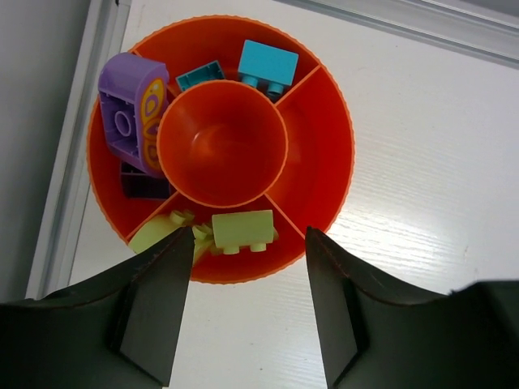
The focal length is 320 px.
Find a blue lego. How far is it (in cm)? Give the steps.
Location: (265, 65)
Edge pixels: (239, 63), (293, 78)
Size in pixels = sqrt((293 - 239)^2 + (78 - 63)^2) = 56 px
True size: about 3.2 cm
Depth = focal length * true size / size in pixels = 320 * 3.2 / 56 = 18.3 cm
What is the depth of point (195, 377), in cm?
27.1
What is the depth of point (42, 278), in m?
0.267
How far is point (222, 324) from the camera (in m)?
0.272
